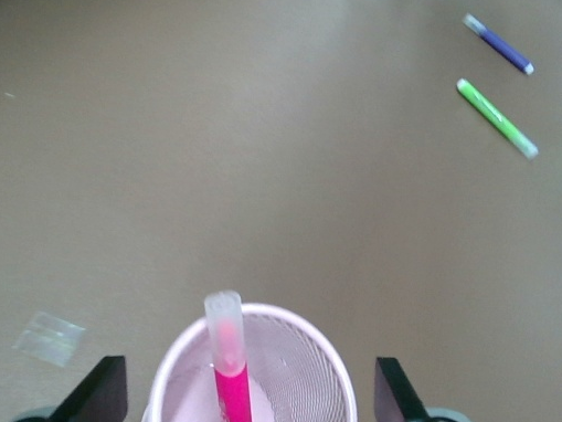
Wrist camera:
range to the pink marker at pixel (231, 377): 19.8 centimetres
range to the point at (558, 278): 42.9 centimetres
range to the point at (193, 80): 40.4 centimetres
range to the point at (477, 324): 36.2 centimetres
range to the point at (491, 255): 41.4 centimetres
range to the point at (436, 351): 33.3 centimetres
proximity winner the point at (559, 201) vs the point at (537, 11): the point at (559, 201)
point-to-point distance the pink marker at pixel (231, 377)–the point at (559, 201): 47.5 centimetres
